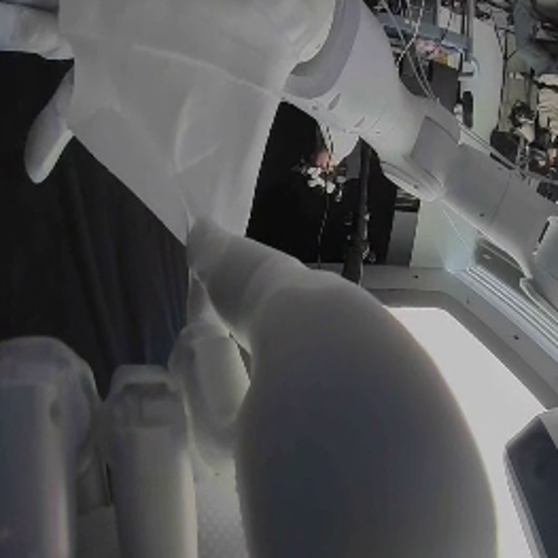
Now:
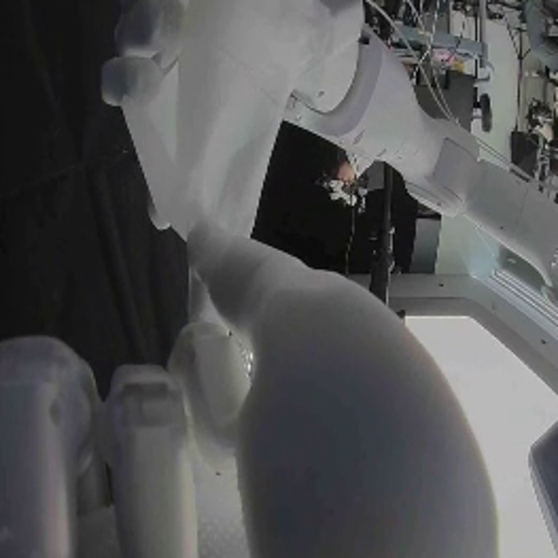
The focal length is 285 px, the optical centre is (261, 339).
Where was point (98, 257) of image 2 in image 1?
[64, 237]
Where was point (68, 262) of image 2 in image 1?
[32, 241]
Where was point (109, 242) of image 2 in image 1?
[75, 222]
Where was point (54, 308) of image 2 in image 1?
[15, 290]
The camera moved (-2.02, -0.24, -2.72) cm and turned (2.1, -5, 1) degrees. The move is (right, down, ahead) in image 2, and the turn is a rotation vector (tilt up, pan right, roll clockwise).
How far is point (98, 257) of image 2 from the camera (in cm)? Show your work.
Same point in image 1: (64, 237)
Lens distortion: too large to triangulate
Depth: about 83.0 cm
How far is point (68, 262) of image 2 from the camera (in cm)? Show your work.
Same point in image 1: (32, 241)
Lens distortion: too large to triangulate
Depth: about 70.0 cm
